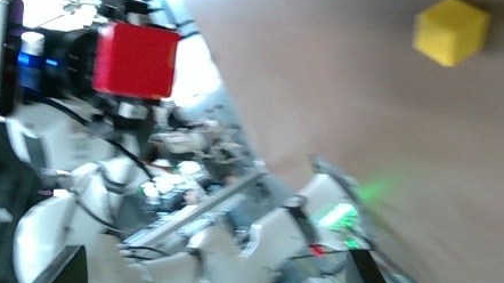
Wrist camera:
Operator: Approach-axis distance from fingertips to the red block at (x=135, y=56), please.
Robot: 0.125m
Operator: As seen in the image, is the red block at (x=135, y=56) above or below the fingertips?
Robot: Above
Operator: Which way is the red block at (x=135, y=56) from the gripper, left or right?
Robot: Left
